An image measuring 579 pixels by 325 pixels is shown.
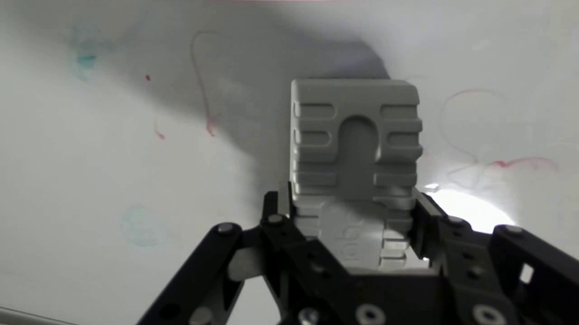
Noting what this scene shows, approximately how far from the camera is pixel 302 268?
88mm

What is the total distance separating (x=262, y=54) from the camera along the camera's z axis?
0.156 m

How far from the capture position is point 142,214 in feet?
0.652

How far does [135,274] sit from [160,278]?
1.8 centimetres

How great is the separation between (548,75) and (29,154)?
0.944 feet

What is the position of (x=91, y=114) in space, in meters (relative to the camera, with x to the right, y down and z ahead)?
(-0.109, -0.027, 0.174)

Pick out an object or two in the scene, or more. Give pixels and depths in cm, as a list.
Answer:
- grey ribbed whiteboard eraser (357,144): 13.8 cm

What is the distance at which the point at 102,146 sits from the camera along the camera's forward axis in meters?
0.182

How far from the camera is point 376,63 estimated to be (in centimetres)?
15.4

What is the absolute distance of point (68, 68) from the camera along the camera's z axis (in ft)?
0.540

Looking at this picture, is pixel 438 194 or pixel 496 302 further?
pixel 438 194

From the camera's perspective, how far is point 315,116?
0.136m

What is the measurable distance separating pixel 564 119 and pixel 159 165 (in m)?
0.218

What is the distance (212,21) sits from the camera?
0.495 ft

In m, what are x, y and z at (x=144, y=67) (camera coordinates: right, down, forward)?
(-0.074, -0.050, 0.162)

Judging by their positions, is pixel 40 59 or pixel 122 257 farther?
pixel 122 257

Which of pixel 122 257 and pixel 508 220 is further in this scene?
pixel 122 257

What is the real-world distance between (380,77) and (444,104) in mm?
36
